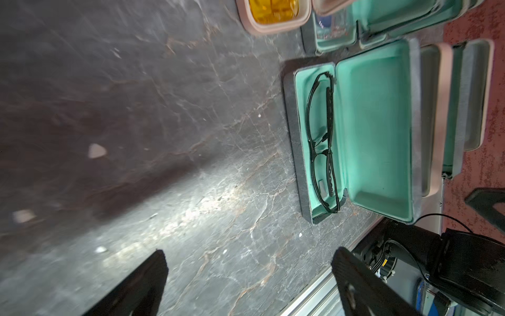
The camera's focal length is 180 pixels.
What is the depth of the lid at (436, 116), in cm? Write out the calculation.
True size ~ 15.4 cm
Endpoints: (436, 44), (437, 191)
Size in pixels = sqrt((437 - 436)**2 + (191 - 44)**2) = 147 px
Depth = focal length * true size / size in pixels = 180 * 15.4 / 147 = 18.9 cm
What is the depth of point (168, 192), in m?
0.14
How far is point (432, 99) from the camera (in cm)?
19.0
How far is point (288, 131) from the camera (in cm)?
19.4
